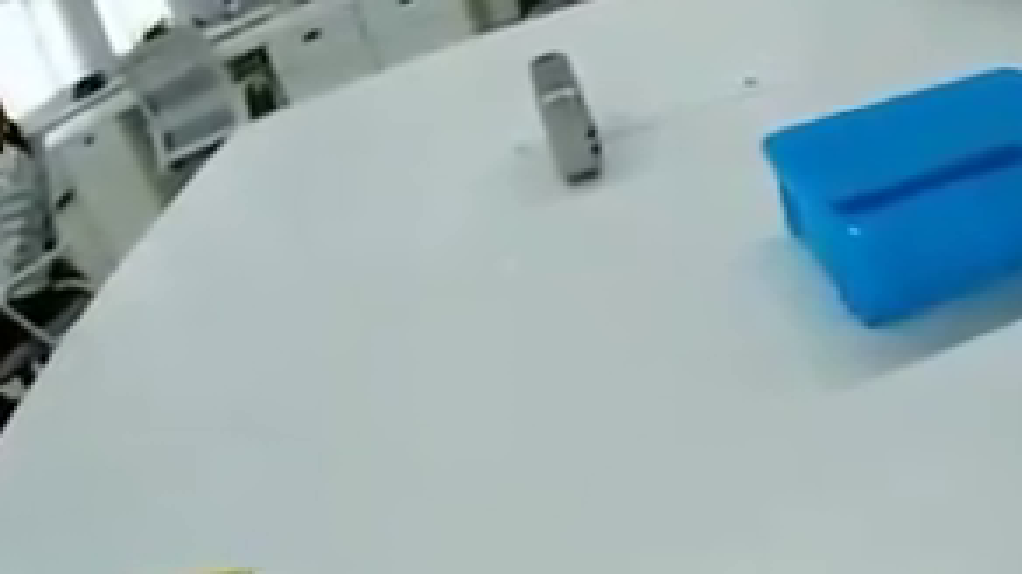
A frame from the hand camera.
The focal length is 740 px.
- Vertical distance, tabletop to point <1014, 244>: 1.9 cm.
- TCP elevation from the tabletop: 11.0 cm.
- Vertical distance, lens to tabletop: 21.6 cm.
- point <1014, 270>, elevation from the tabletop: 0.0 cm.
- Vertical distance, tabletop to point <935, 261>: 2.6 cm.
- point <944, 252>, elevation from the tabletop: 2.9 cm.
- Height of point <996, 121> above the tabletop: 2.4 cm.
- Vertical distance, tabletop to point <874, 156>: 2.5 cm.
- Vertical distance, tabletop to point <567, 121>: 4.5 cm.
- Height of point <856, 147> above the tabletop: 3.3 cm.
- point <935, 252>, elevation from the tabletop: 3.0 cm.
